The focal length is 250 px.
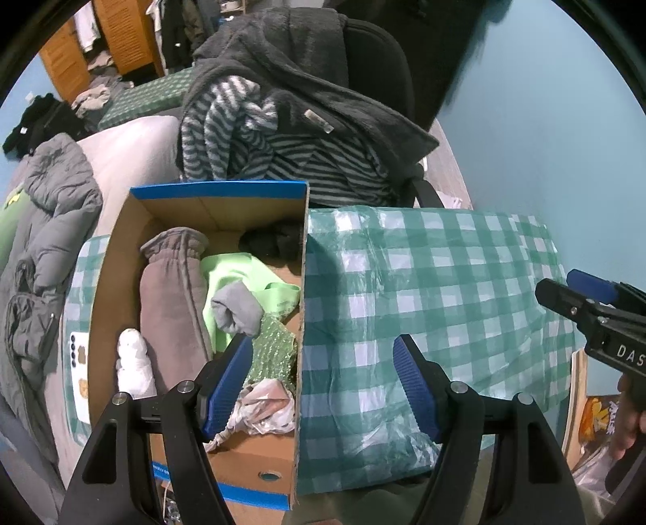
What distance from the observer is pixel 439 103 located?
2.594 feet

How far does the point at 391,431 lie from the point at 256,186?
326 mm

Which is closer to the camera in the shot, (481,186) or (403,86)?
(403,86)

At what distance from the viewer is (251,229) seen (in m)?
0.319

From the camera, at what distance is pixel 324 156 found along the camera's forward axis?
485 mm

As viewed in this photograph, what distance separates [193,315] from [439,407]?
267mm

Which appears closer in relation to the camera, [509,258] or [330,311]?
[330,311]

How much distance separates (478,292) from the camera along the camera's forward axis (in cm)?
32.3

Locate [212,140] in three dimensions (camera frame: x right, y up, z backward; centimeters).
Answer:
(-19.0, 23.0, -35.8)

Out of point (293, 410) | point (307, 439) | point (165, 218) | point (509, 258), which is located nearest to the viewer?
point (293, 410)

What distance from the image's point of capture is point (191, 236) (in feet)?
0.880

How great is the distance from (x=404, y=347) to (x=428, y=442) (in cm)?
26.7

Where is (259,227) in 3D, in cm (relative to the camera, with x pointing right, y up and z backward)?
(-8.1, 5.7, -31.1)

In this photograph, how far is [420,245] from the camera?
0.341 meters

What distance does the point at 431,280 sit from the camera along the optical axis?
1.065 ft

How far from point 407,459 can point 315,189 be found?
0.532 metres

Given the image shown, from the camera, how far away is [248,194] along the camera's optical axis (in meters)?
0.243

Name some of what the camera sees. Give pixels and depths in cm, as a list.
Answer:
- checked tablecloth [424,275]: 32.7 cm
- brown garment [170,299]: 24.5 cm
